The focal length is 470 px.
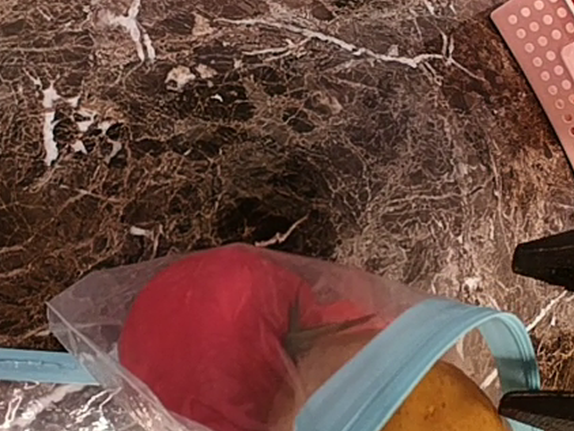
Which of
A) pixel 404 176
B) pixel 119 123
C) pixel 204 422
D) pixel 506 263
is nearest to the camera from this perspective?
pixel 204 422

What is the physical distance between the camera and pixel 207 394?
118mm

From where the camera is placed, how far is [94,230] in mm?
195

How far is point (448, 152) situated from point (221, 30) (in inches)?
6.78

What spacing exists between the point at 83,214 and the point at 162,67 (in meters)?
0.085

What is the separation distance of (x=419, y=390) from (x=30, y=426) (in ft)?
0.533

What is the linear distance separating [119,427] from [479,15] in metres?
0.416

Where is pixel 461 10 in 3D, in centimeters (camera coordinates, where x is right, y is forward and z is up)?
(15.0, 36.0, 18.0)

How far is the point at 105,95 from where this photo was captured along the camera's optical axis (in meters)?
0.209

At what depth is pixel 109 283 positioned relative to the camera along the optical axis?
18.5 centimetres

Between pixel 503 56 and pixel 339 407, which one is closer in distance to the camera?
pixel 339 407

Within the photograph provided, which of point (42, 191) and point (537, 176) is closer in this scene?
point (42, 191)

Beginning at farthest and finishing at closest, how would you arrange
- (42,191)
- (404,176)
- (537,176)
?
(537,176)
(404,176)
(42,191)

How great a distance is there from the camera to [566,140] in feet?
1.264

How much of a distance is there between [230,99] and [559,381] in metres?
0.342

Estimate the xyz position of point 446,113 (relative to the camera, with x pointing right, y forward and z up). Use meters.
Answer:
(0.114, 0.318, 0.074)

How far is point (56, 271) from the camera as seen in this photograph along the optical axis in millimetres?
184

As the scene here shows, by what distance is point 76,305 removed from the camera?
0.175 meters

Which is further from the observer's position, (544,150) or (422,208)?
(544,150)

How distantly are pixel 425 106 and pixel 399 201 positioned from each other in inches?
3.07

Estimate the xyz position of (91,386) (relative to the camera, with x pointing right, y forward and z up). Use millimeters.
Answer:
(-85, 180, -73)

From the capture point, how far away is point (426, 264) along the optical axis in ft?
0.921

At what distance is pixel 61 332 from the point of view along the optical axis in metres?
0.172
